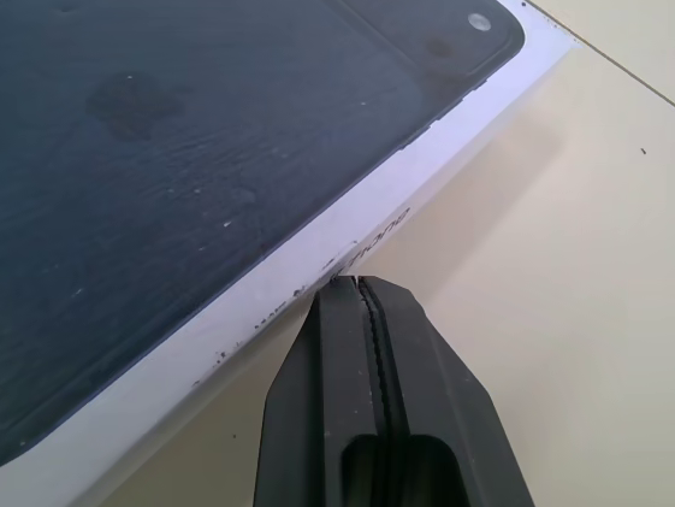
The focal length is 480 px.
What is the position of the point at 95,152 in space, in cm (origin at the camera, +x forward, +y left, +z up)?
(8.7, 4.6, 1.9)

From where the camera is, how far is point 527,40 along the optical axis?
0.14 m

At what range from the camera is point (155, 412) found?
0.07 m

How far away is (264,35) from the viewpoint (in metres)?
0.11

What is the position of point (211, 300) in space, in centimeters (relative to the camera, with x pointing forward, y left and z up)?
(8.0, 2.1, -0.8)

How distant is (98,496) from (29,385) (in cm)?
2.0

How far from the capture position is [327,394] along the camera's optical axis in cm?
6.3

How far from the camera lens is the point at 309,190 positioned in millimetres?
95

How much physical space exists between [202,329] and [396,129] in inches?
2.43

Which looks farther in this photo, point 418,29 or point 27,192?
point 418,29

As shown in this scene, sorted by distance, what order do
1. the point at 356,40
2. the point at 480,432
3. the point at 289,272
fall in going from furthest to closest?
the point at 356,40 → the point at 289,272 → the point at 480,432

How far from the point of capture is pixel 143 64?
99 mm

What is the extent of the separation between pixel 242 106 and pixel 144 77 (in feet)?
0.07

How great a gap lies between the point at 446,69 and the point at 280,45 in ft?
0.14

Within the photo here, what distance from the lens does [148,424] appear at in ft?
0.23

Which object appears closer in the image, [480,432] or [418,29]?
[480,432]

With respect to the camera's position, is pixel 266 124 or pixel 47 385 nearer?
pixel 47 385

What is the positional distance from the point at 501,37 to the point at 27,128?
0.12 metres

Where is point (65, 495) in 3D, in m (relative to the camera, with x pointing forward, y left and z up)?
(0.064, 0.038, -0.034)

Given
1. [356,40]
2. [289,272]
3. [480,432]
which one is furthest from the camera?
[356,40]

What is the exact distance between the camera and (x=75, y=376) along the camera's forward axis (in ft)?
0.23

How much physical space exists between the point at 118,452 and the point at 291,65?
8.6cm

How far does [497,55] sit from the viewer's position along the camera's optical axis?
0.13 metres
